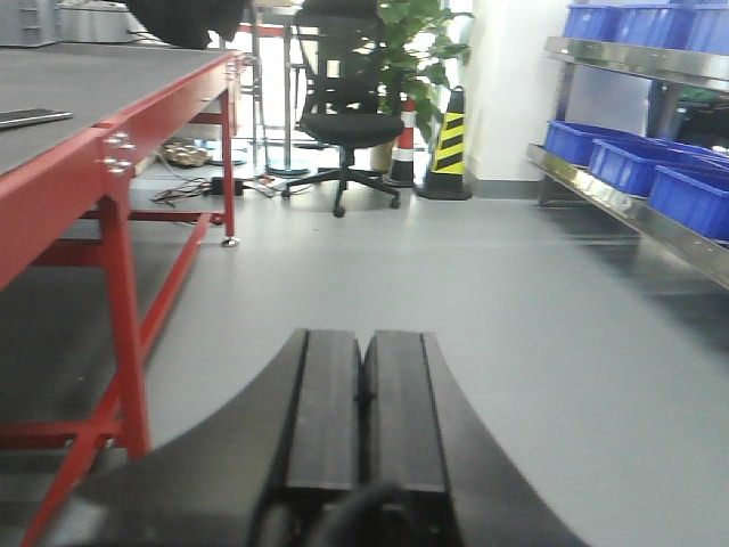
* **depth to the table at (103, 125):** 39 in.
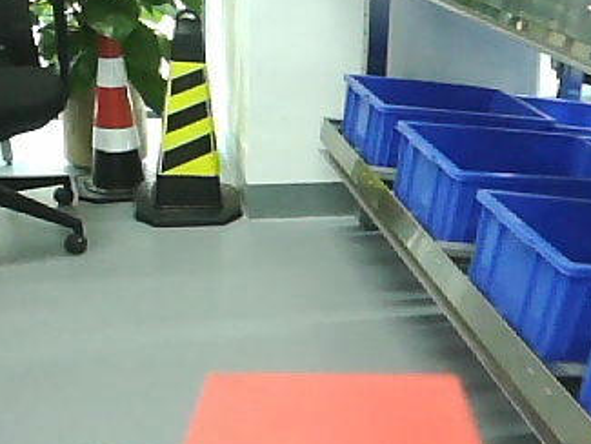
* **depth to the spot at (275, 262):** 99 in.
